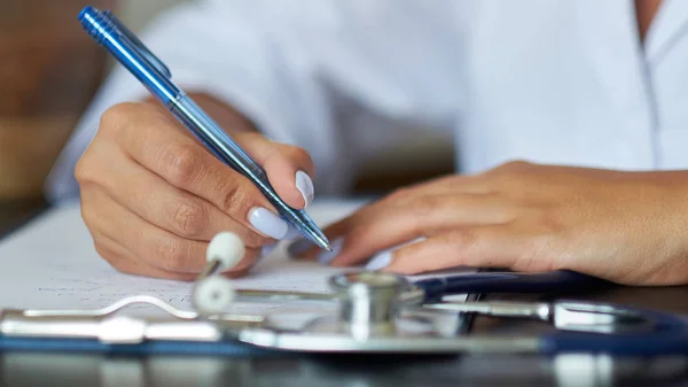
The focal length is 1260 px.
Operator: Distance between the blue pen at 189,111 and the pen clip at 139,45 please
(in centimeters) Roughly is fine.
Robot: 4
Operator: Along the viewing direction, how far away is the pen clip at 139,45, in centimeters? Roughly is fine.
Robot: 54
Operator: Tell me the distance between the spot at 681,218 and the spot at 670,31. (in centimeters) Roughly is fine.
Robot: 21
Operator: Along the viewing direction, how far away is the spot at 537,312, in centimeters? Roughly is fine.
Robot: 46
Operator: Estimate the distance between the camera and the blue pen at 189,111. (in centimeters) Roughly is fine.
Robot: 54
Operator: Pick the farther one: the spot at 670,31 or the spot at 592,202.
Robot: spot at 670,31
Operator: Estimate, in the real 3D scene, the distance from the spot at 537,312 to the spot at 592,202. (in centimeters) Roughly is fine.
Robot: 11
Operator: How far does the spot at 681,218 lie from the point of view of this shot, in centimeters? Roughly is fine.
Robot: 54
